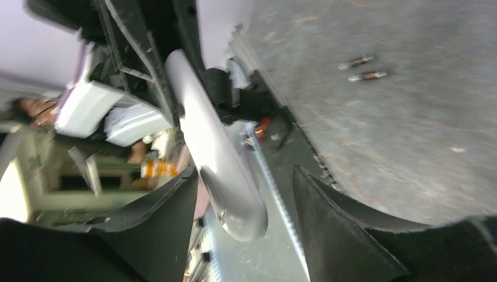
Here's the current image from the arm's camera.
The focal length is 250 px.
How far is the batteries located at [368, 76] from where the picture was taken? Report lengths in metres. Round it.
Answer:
Depth: 0.29 m.
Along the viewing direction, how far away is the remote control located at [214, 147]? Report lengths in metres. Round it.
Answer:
I'd say 0.14 m.
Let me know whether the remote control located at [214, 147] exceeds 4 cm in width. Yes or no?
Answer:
No.
